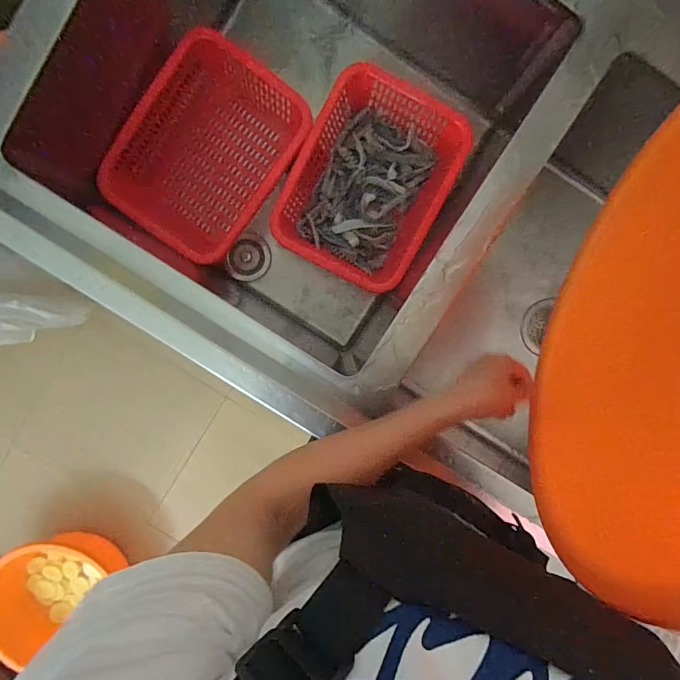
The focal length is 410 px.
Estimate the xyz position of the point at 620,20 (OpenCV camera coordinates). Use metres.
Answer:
(0.320, -0.364, 0.464)

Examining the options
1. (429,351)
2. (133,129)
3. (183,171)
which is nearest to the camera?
(133,129)

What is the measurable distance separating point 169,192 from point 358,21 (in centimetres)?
43.4

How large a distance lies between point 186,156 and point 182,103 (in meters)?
0.077

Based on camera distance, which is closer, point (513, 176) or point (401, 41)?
point (513, 176)

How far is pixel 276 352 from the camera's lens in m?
0.493

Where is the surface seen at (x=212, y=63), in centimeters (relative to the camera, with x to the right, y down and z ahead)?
(-20.0, -43.5, 64.0)

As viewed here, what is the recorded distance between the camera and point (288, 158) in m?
0.646

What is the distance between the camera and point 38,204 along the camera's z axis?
46.9cm

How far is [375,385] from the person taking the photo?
1.678 feet

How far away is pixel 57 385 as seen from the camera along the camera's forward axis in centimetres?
125.5

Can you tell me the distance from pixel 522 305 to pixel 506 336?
65 millimetres

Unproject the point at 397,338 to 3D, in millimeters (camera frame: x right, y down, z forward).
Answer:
(71, -2, 506)

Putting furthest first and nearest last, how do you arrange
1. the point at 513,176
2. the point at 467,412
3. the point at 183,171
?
1. the point at 183,171
2. the point at 513,176
3. the point at 467,412

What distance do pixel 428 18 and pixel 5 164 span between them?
666 millimetres

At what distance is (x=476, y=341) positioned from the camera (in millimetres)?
814

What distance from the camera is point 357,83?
632 millimetres

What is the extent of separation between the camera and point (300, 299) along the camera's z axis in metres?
0.751

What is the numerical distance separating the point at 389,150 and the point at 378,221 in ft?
0.389

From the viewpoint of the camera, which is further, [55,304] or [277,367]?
[55,304]

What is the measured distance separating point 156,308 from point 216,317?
0.234 feet

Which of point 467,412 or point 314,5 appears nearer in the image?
point 467,412

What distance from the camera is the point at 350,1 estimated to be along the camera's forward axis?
68.0 centimetres
